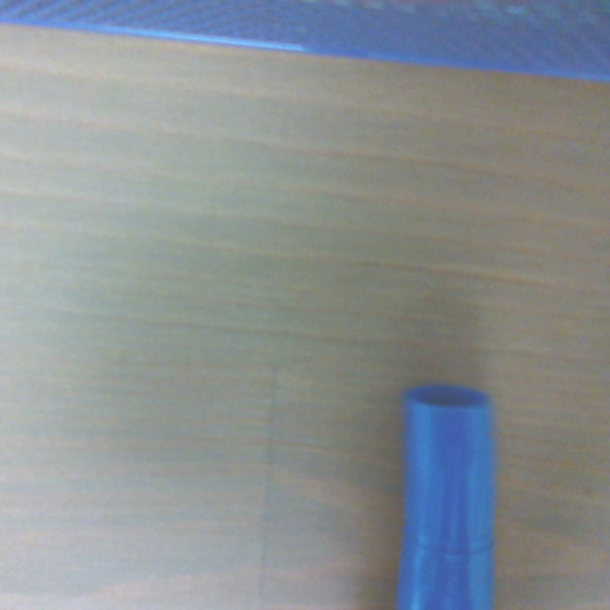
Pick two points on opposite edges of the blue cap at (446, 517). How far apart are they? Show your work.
Physical size ≈ 1.4 cm
Edge pixels: (403, 516), (494, 520)
Apparent size = √((494 − 403)² + (520 − 516)²) = 91 px
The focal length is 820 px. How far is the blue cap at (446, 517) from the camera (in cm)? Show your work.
Distance from the camera = focal length × physical size ÷ apparent size = 820 × 1.4 ÷ 91 = 12.6 cm
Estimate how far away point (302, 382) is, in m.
0.13
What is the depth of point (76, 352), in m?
0.13
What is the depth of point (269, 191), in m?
0.13
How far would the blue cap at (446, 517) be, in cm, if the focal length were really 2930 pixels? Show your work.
Distance from the camera = focal length × physical size ÷ apparent size = 2930 × 1.4 ÷ 91 = 45.1 cm
